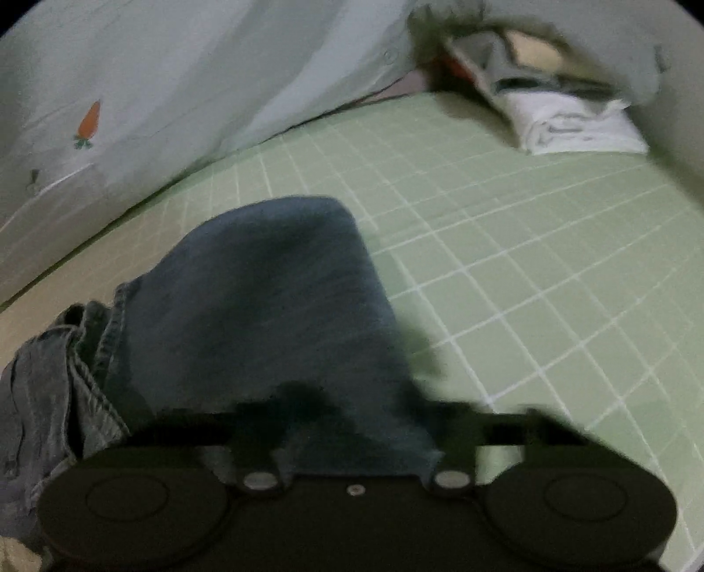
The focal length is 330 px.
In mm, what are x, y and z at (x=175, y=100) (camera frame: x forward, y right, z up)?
(316, -237, 261)

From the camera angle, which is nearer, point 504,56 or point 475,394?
point 475,394

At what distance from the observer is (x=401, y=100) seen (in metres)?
0.462

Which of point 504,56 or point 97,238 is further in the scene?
point 97,238

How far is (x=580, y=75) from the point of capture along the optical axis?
0.241 m

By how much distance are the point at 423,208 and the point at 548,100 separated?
0.216m

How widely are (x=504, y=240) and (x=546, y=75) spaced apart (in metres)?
0.232

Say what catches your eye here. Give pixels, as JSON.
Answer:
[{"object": "jeans", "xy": [264, 308]}]

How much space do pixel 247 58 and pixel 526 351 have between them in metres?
0.441

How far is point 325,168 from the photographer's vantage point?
0.352 meters

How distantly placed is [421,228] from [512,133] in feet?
0.740

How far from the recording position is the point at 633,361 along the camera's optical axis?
15.4cm

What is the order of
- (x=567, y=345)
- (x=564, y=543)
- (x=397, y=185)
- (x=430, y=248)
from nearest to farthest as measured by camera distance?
(x=564, y=543) < (x=567, y=345) < (x=430, y=248) < (x=397, y=185)

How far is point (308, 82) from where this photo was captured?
0.388 m

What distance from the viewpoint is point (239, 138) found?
1.378 ft

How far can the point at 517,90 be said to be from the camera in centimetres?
28.4

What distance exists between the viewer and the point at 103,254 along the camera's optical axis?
0.345 m

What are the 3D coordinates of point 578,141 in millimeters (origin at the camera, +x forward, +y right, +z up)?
(297, 267, 196)
